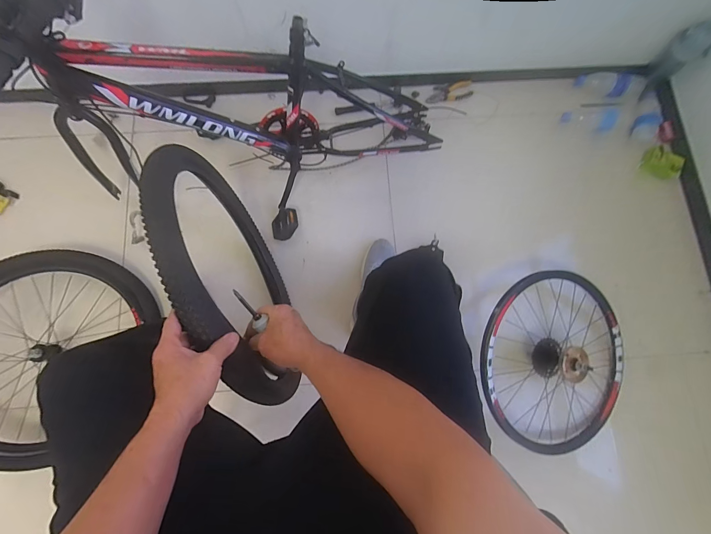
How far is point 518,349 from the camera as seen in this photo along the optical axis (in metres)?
0.868

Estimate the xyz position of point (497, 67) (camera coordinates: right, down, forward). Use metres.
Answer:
(0.440, -0.616, 1.019)

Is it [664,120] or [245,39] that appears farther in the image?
[664,120]

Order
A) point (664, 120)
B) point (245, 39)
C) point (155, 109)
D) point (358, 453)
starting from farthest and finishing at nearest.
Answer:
point (664, 120)
point (245, 39)
point (155, 109)
point (358, 453)

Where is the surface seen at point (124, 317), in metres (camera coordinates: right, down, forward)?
(-0.635, 0.139, 0.909)

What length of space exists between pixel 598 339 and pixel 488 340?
373 millimetres

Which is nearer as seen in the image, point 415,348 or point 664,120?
point 415,348

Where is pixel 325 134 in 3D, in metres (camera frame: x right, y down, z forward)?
(-0.082, -0.360, 0.900)

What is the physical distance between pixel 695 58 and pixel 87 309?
5.811ft

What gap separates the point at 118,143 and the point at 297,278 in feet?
1.785

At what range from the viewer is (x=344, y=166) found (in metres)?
1.014

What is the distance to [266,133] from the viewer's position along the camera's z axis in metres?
0.862

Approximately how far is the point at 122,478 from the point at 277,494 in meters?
0.233

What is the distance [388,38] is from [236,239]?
74.1 centimetres

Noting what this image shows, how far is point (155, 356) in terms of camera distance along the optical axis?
0.404 m

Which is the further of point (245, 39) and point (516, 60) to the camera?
point (516, 60)

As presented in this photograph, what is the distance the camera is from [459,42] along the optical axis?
0.959 m

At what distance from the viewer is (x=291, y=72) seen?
70.3cm

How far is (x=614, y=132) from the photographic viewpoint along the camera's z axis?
1.006 m

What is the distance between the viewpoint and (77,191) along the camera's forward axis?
94.6 cm

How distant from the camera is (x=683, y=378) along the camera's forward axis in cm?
92.0

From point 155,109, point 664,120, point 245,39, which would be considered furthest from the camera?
point 664,120

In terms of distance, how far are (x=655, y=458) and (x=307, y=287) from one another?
3.884 ft
